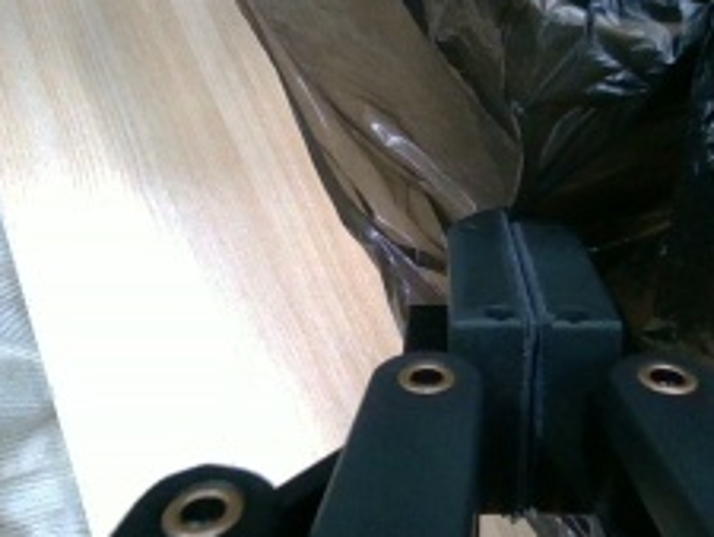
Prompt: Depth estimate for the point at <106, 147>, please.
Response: 25.2 centimetres

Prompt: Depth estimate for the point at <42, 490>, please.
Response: 26.9 centimetres

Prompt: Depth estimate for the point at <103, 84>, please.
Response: 26.3 centimetres

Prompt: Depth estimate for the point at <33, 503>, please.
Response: 26.8 centimetres

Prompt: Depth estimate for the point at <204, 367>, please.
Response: 21.6 centimetres

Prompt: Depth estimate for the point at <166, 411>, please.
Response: 21.3 centimetres

